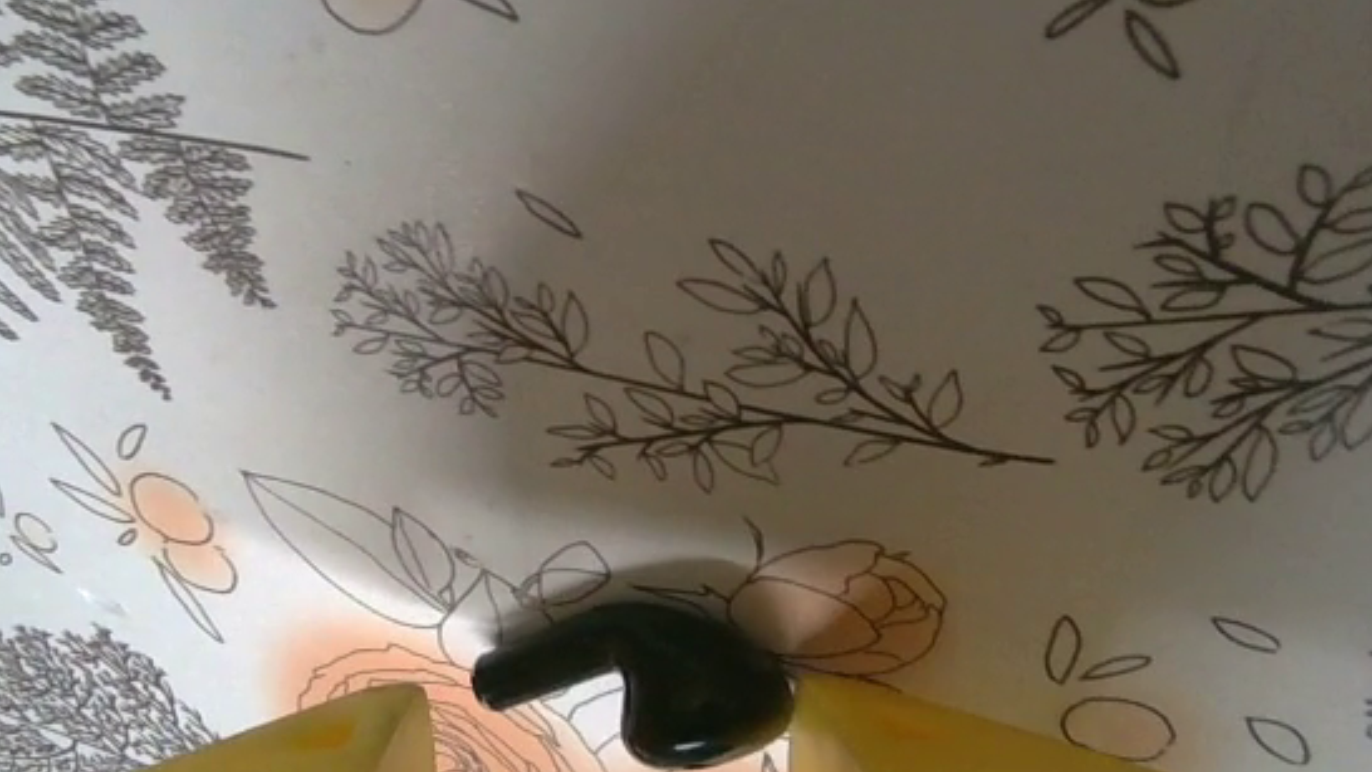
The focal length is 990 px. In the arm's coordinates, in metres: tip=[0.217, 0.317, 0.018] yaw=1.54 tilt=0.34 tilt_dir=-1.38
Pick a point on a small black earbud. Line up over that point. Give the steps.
Small black earbud: at (707, 702)
Going straight down, the gripper lands at: (615, 719)
Gap right in the picture ≈ 0.008 m
Gap up in the picture ≈ 0.003 m
Picture right, in the arm's axes = (cos(yaw), sin(yaw)) = (cos(1.54), sin(1.54)) = (0.031, 1.000)
Picture up, in the arm's axes = (-sin(yaw), cos(yaw)) = (-1.000, 0.031)
Move = gap right · picture right + gap up · picture up = 0.008 · (0.031, 1.000) + 0.003 · (-1.000, 0.031) = (-0.003, 0.008) m
New position = tip + move = (0.217, 0.317) + (-0.003, 0.008) = (0.214, 0.325) m
Length of the move = √((-0.003)² + 0.008²) = 0.009 m
Lined up to begin with (within 0.02 m)? 0.009 < 0.02, so yes
